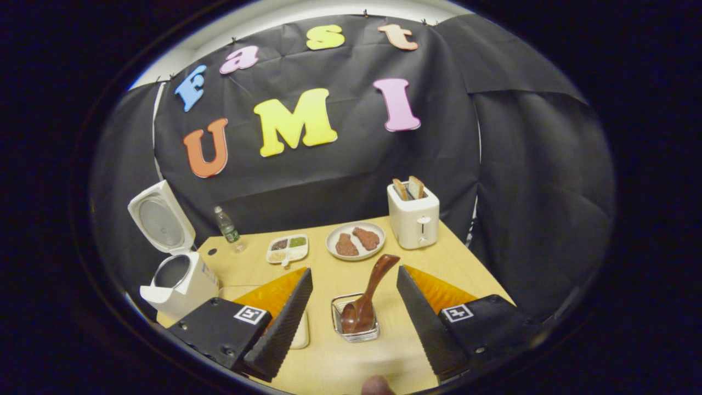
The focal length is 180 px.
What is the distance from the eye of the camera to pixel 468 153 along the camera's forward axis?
30.85 inches

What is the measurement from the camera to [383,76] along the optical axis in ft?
2.118

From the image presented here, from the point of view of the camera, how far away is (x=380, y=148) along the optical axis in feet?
2.467

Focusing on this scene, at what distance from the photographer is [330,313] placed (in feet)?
1.119

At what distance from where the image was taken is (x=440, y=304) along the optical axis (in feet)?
0.249

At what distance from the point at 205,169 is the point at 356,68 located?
37.50 inches

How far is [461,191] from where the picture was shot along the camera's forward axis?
0.863m

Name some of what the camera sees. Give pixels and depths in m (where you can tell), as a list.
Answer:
- rice cooker (178, 278)
- plate (355, 241): 0.614 m
- chopstick holder (361, 337)
- wooden spoon (364, 298): 0.269 m
- table (455, 258): 0.438 m

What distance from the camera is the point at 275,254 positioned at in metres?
0.586

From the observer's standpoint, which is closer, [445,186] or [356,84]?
[356,84]

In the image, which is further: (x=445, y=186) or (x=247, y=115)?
(x=445, y=186)

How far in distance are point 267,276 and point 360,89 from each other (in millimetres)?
943

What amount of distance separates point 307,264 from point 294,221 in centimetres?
35.7

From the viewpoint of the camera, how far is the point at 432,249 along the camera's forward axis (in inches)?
19.68

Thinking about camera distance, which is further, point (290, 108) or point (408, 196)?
point (290, 108)

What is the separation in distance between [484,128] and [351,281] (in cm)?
102.0

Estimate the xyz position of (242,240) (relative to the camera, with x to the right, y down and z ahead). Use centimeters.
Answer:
(-52.8, 21.7, 71.6)

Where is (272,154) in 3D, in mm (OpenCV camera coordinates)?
(-367, -241, 736)
